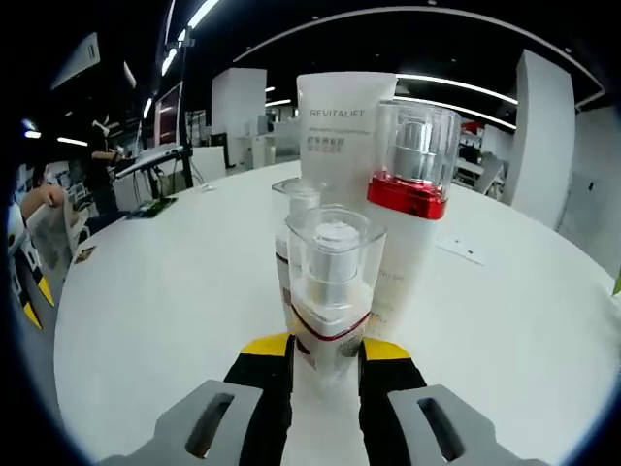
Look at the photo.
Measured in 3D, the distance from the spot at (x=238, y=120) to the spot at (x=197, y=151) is two hundred ninety-one centimetres.
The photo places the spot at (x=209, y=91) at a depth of three hundred sixty-four centimetres.
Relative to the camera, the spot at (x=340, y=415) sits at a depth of eleven centimetres.
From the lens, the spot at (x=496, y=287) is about twenty-one centimetres away.
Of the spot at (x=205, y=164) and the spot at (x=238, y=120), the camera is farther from the spot at (x=238, y=120).
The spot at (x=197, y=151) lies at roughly one hundred fifty-two centimetres from the camera.
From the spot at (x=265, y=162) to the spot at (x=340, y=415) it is three hundred sixty-two centimetres.
